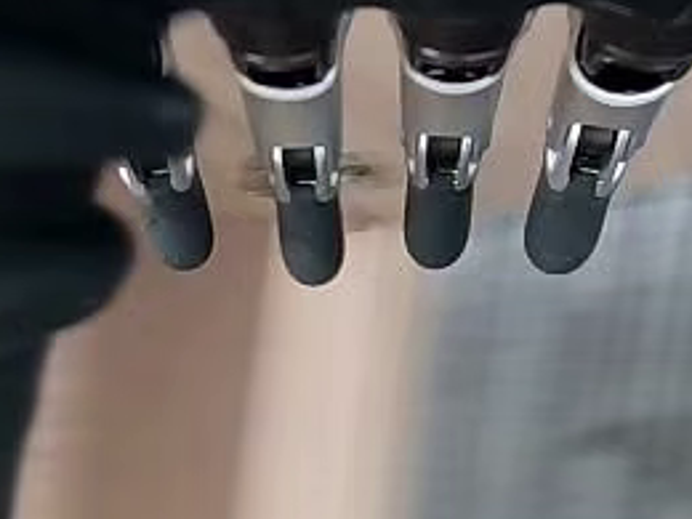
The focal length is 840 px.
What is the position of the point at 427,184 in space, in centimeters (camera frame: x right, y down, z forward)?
(1.6, -1.4, 17.4)

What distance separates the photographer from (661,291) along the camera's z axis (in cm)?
66.0

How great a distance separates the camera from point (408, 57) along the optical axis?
5.23 inches

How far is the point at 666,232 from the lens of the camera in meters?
0.669

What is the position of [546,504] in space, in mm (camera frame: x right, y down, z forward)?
(159, 192, 658)

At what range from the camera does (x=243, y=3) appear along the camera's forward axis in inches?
2.83

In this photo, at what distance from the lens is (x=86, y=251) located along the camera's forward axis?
66 millimetres

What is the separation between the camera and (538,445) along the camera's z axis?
0.672m

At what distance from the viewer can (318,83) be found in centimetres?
13.3

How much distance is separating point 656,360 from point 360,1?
0.619 m

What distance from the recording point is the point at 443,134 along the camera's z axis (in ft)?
0.531

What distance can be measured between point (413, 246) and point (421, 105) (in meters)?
0.049

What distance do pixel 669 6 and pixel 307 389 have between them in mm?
638

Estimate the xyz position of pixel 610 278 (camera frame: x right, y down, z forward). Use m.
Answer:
(0.202, 0.017, 0.680)

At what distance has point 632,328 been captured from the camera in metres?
0.663
